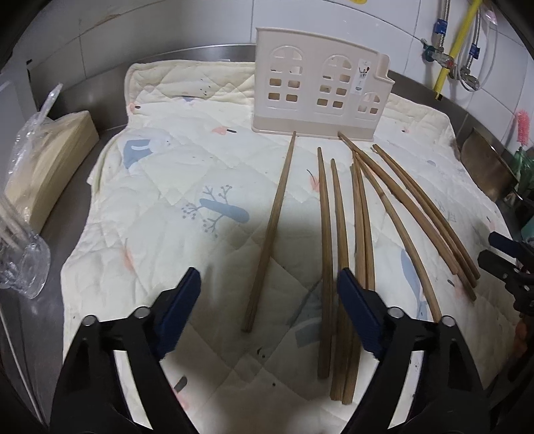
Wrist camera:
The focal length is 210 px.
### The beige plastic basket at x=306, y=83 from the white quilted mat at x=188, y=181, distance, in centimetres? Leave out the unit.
17.6

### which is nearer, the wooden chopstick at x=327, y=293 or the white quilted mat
wooden chopstick

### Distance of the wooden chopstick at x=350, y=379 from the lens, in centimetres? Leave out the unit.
9.6

